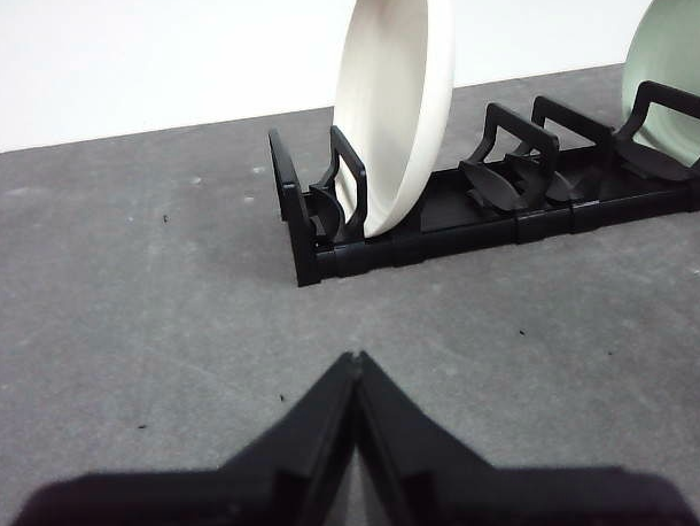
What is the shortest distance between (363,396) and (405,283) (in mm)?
261

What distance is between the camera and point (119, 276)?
0.395 m

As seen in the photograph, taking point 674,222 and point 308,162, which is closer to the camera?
point 674,222

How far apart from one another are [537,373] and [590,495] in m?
0.247

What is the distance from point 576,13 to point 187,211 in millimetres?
609

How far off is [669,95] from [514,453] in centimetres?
36.9

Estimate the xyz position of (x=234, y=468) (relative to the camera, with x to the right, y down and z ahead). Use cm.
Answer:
(-1.7, 3.0, 7.7)

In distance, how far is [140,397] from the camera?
0.951ft

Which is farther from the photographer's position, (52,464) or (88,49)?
(88,49)

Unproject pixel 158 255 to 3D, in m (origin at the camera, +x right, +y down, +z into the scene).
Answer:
(-0.152, -0.006, 0.416)

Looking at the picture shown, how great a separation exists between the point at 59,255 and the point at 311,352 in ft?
0.819

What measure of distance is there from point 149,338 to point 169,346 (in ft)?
0.056

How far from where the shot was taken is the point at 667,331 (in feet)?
0.997

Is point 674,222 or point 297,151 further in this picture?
point 297,151

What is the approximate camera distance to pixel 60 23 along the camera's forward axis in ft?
1.973

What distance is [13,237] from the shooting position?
0.461m

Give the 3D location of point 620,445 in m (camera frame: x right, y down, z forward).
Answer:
(0.126, 0.085, 0.243)

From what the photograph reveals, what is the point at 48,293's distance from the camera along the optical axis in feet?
1.254

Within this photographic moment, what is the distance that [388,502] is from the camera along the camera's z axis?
8.2cm

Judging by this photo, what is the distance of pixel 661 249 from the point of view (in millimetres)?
374

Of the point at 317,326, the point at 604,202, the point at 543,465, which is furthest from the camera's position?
the point at 604,202

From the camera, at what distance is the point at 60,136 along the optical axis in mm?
662

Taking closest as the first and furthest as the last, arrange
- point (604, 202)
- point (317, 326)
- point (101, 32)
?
point (317, 326) → point (604, 202) → point (101, 32)
